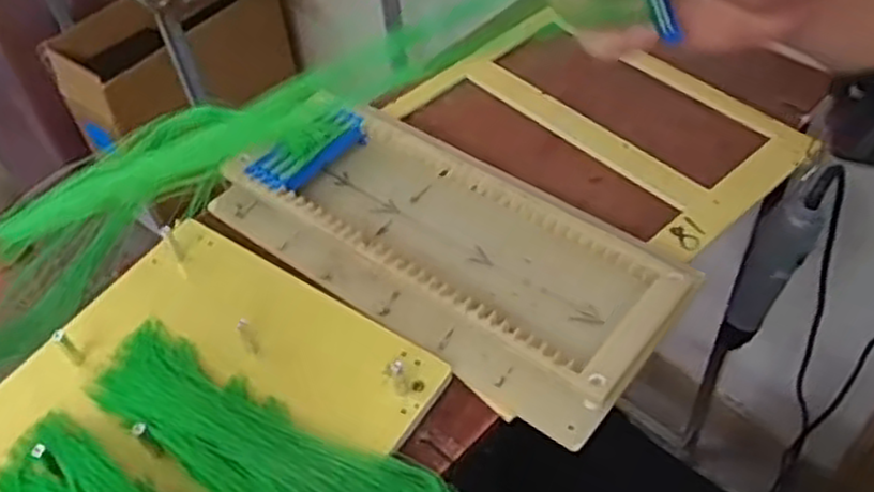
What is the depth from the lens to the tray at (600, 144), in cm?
66.4
